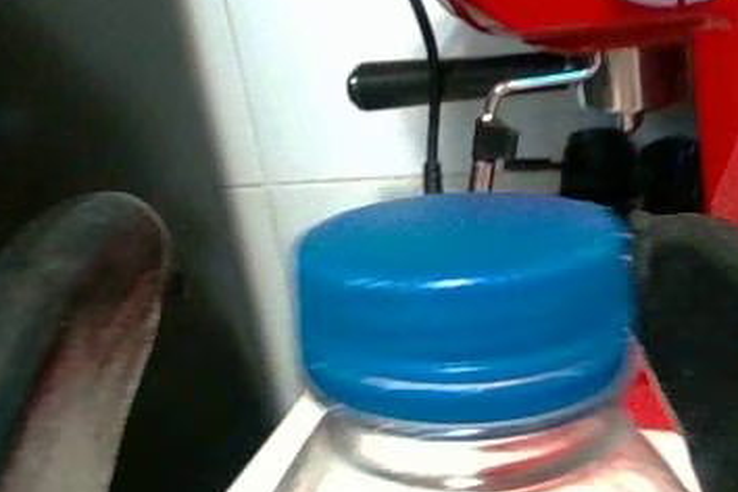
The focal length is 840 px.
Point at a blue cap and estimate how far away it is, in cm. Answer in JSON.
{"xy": [463, 305], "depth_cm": 7.7}
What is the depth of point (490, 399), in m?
0.079
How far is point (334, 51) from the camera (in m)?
0.612
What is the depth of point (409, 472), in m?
0.083
